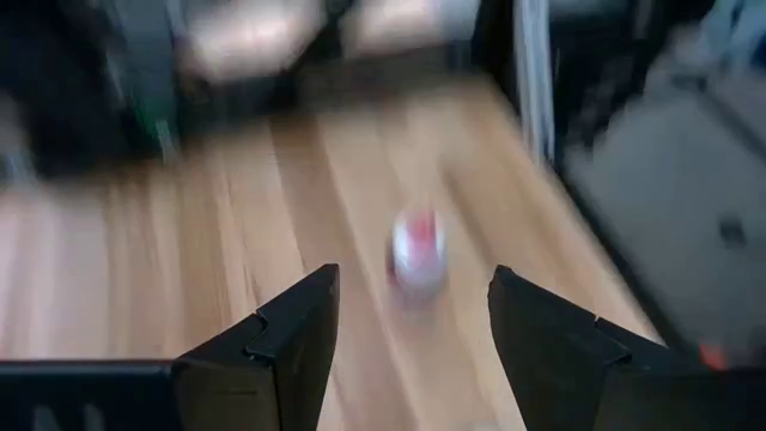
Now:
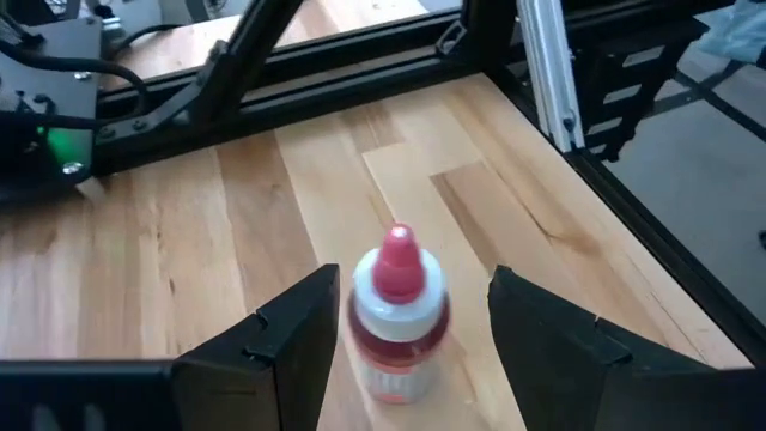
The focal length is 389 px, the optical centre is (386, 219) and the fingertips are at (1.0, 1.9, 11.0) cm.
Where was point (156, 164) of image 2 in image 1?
[221, 135]
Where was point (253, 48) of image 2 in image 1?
[309, 48]
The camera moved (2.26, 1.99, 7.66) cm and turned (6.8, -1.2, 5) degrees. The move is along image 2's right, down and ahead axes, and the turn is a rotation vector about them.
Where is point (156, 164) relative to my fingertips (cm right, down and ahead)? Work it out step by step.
Same point in image 1: (221, 135)
Lens distortion: small
Without the rotation = (221, 135) rotated by (-6.8, 1.2, -5) degrees = (229, 197)
Disparity in x = 229 - 156 = 73 px
Pixels from centre = 229 - 386 = -157 px
Depth = (focal length × move right - pixels from centre × move ahead) / disparity = (389 × 2.26 - (-157) × 7.66) / 73 = (879.14 - (-1202.62)) / 73 = 2081.76 / 73 = 28.5 cm
Right of the camera ≈ -17.0 cm
Down from the camera ≈ -4.0 cm
From the fingertips = (right, down, depth) - fingertips = (-17.0, -4.0, 28.5) - (1.0, 1.9, 11.0) = (-18.0, -5.9, 17.5) cm
Between the fingers? no
